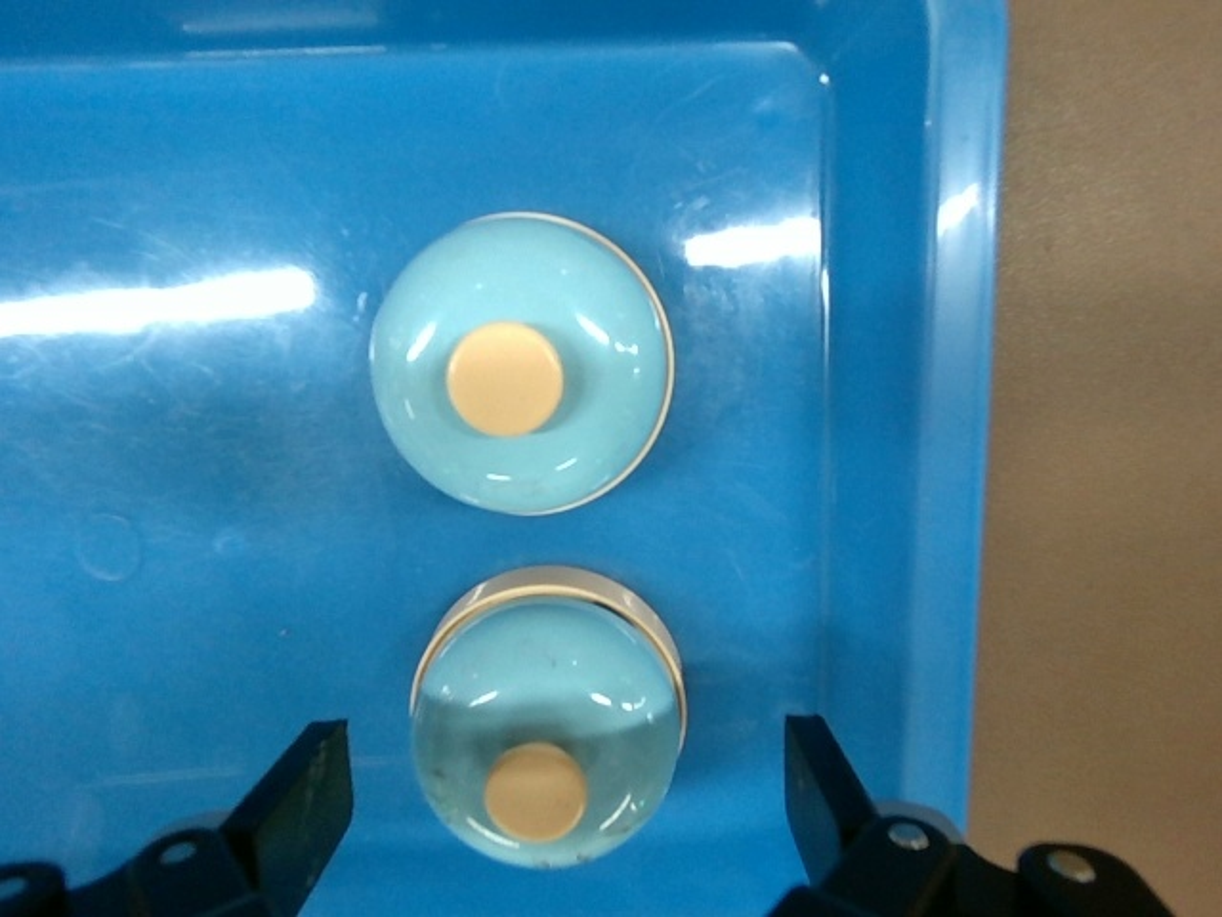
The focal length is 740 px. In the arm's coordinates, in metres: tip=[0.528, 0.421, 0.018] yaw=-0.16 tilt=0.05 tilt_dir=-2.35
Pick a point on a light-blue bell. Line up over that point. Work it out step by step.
Light-blue bell: pixel (548, 717)
Going straight down, the gripper lands at: (566, 730)
Offset right in the image: about -0.002 m
Offset up in the image: about 0.013 m
Image right, in the arm's axes = (cos(yaw), sin(yaw)) = (cos(-0.16), sin(-0.16)) = (0.987, -0.159)
Image up, in the arm's axes = (-sin(yaw), cos(yaw)) = (0.159, 0.987)
Move = offset right * image right + offset up * image up = -0.002 * (0.987, -0.159) + 0.013 * (0.159, 0.987) = (0.000, 0.013) m
Goal = tip + move = (0.528, 0.421) + (0.000, 0.013) = (0.528, 0.434) m
Length of the move = sqrt(0.000^2 + 0.013^2) = 0.013 m
Already lined up (within 0.02 m)? 0.013 < 0.02, so yes
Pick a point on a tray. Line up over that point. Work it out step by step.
Tray: pixel (917, 383)
Going straight down, the gripper lands at: (566, 730)
Offset right in the image: about 0.071 m
Offset up in the image: about 0.076 m
Image right, in the arm's axes = (cos(yaw), sin(yaw)) = (cos(-0.16), sin(-0.16)) = (0.987, -0.159)
Image up, in the arm's axes = (-sin(yaw), cos(yaw)) = (0.159, 0.987)
Move = offset right * image right + offset up * image up = 0.071 * (0.987, -0.159) + 0.076 * (0.159, 0.987) = (0.082, 0.064) m
Goal = tip + move = (0.528, 0.421) + (0.082, 0.064) = (0.610, 0.485) m
Length of the move = sqrt(0.082^2 + 0.064^2) = 0.104 m
Already lined up (within 0.02 m)? 0.104 >= 0.02, so no
